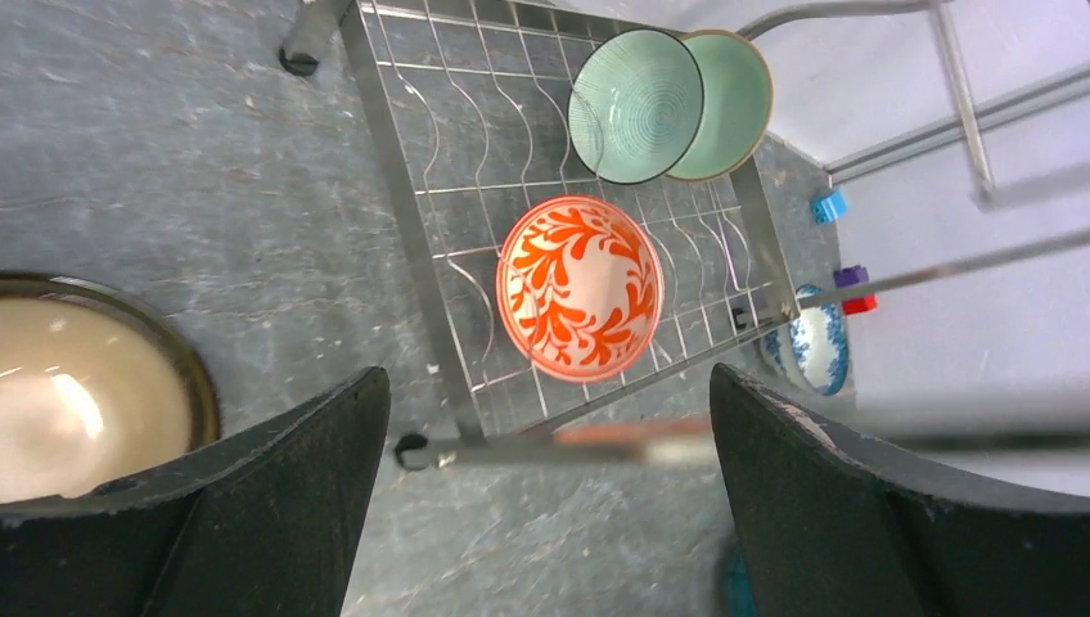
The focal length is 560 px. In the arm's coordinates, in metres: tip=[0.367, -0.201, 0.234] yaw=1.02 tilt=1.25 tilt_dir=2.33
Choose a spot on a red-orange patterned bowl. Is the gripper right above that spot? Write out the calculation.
Red-orange patterned bowl: at (580, 269)
Spot straight below the gripper: (310, 428)
Gap right in the picture ≈ 0.136 m
Gap up in the picture ≈ 0.103 m
Picture right, in the arm's axes = (cos(yaw), sin(yaw)) = (cos(1.02), sin(1.02)) = (0.523, 0.852)
Picture up, in the arm's axes = (-sin(yaw), cos(yaw)) = (-0.852, 0.523)
Move = gap right × picture right + gap up × picture up = 0.136 × (0.523, 0.852) + 0.103 × (-0.852, 0.523) = (-0.017, 0.170) m
Goal = tip + move = (0.367, -0.201) + (-0.017, 0.170) = (0.350, -0.031) m
Length of the move = √((-0.017)² + 0.170²) = 0.171 m
Lined up (within 0.02 m)? 0.171 ≥ 0.02, so no
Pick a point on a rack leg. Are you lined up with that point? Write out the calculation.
Rack leg: at (301, 58)
Spot straight below the gripper: (310, 428)
Gap right in the picture ≈ -0.035 m
Gap up in the picture ≈ 0.226 m
Picture right, in the arm's axes = (cos(yaw), sin(yaw)) = (cos(1.02), sin(1.02)) = (0.523, 0.852)
Picture up, in the arm's axes = (-sin(yaw), cos(yaw)) = (-0.852, 0.523)
Move = gap right × picture right + gap up × picture up = -0.035 × (0.523, 0.852) + 0.226 × (-0.852, 0.523) = (-0.211, 0.088) m
Goal = tip + move = (0.367, -0.201) + (-0.211, 0.088) = (0.156, -0.113) m
Length of the move = √((-0.211)² + 0.088²) = 0.229 m
Lined up (within 0.02 m)? 0.229 ≥ 0.02, so no
